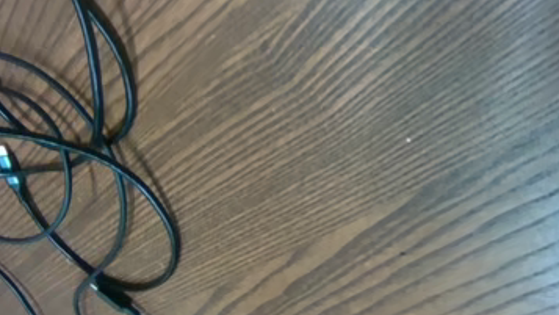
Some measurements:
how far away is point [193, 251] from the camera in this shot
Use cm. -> 31.4cm
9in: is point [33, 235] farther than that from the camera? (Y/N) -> Y
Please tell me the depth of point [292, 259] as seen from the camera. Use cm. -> 27.6cm
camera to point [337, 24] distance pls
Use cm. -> 20.4cm
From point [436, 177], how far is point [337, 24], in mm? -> 76mm
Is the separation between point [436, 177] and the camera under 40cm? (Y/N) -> Y
